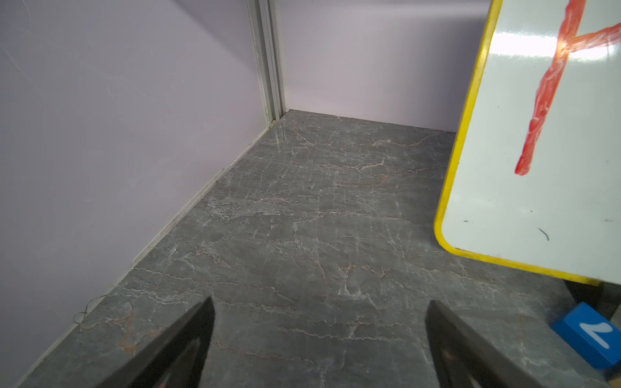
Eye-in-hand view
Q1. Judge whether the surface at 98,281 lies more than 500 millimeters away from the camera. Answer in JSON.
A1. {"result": false}

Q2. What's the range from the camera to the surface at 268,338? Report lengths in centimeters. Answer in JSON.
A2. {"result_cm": 17.3}

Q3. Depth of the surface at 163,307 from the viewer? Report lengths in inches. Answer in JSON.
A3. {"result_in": 7.6}

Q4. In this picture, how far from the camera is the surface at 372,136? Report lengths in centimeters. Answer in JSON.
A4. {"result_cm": 38.1}

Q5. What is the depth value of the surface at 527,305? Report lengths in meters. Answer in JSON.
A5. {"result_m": 0.181}

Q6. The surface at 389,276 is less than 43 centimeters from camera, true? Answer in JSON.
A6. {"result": true}

